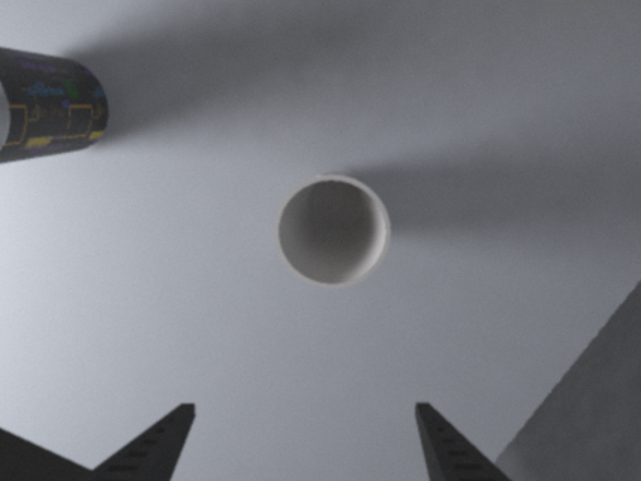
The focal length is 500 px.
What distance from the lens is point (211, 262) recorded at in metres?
0.41

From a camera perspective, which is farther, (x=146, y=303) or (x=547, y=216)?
(x=146, y=303)

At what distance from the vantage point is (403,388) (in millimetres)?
427

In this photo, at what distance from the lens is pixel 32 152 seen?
30.6 centimetres

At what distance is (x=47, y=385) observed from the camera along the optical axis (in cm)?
44.2

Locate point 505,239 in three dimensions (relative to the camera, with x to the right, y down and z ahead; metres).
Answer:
(0.145, -0.001, 0.389)

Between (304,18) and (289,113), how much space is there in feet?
0.21

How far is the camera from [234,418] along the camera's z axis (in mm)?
442

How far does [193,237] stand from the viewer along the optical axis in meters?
0.40

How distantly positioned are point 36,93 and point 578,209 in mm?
372

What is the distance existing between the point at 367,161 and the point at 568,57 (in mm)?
158

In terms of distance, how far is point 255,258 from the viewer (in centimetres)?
40.3

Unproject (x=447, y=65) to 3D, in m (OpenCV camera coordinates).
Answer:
(0.090, -0.125, 0.359)

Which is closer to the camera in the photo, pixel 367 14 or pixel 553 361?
pixel 367 14

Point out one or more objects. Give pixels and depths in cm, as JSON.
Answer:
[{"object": "cup", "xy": [331, 231], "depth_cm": 38.8}, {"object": "can", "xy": [23, 105], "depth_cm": 27.7}]

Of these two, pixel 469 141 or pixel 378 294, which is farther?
pixel 378 294

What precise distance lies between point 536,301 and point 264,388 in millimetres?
240

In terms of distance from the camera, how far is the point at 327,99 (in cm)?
36.9
